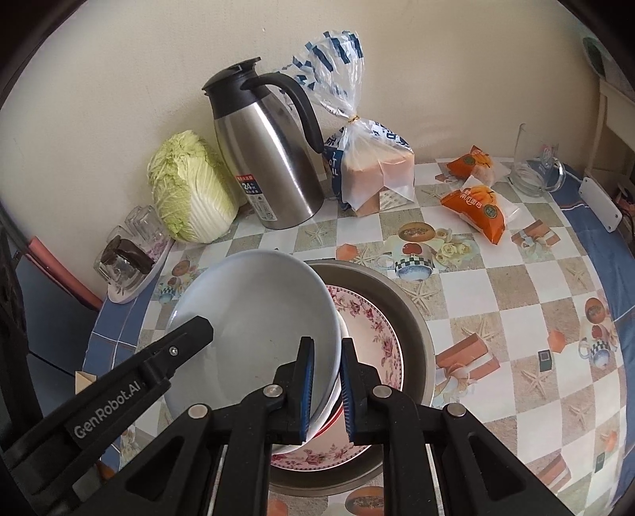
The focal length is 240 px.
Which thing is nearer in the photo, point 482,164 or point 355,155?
point 355,155

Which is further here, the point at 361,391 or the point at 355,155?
the point at 355,155

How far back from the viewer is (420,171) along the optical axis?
1.287 ft

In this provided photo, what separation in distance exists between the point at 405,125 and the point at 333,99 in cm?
19.7

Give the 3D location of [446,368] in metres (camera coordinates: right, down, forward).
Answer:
(0.129, 0.091, 0.217)

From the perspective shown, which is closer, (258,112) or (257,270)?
(257,270)

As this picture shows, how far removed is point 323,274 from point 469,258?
19.2 cm

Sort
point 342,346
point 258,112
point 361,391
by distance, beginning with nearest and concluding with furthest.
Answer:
point 361,391, point 342,346, point 258,112

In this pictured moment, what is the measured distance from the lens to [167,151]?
0.941ft

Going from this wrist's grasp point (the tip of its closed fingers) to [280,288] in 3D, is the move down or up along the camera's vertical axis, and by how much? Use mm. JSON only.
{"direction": "up", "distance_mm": 31}

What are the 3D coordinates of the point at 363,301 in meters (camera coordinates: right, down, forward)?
(0.038, 0.020, 0.222)

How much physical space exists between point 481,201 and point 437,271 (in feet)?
0.402

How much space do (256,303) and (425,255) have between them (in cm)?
23.1

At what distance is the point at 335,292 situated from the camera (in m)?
0.239

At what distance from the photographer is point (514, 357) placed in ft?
0.635

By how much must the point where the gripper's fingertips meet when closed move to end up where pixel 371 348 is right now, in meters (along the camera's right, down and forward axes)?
(0.045, 0.027, 0.087)

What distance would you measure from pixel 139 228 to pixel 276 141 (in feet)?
1.353

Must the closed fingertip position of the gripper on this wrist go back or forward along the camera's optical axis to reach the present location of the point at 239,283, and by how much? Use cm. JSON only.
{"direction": "forward", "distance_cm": 2.1}

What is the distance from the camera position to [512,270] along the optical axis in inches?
9.65

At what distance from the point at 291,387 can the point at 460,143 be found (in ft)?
1.680

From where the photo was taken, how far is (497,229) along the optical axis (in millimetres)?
261

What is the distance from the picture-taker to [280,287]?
5.72 inches

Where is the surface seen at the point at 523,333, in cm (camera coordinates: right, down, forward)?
(23.0, 6.1, 20.2)

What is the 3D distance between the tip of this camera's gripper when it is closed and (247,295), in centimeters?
6.0

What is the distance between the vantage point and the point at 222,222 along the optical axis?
0.396 meters

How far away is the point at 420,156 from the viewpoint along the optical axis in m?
0.408

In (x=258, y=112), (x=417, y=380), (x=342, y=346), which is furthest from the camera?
(x=258, y=112)
